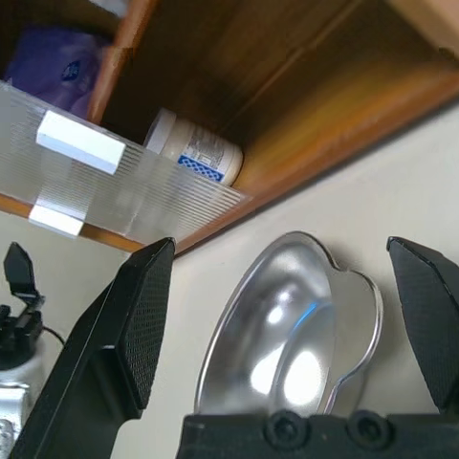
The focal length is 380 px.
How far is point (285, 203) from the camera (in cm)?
32.4
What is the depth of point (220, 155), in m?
0.39
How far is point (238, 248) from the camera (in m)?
0.37
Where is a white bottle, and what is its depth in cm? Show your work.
Pixel: (173, 138)
Edges: (151, 126), (239, 169)
Apparent size = √((239 - 151)² + (169 - 126)²) = 98 px
Real size ≈ 10.0 cm
Distance from the camera = focal length × real size / apparent size = 380 × 10.0 / 98 = 38.8 cm
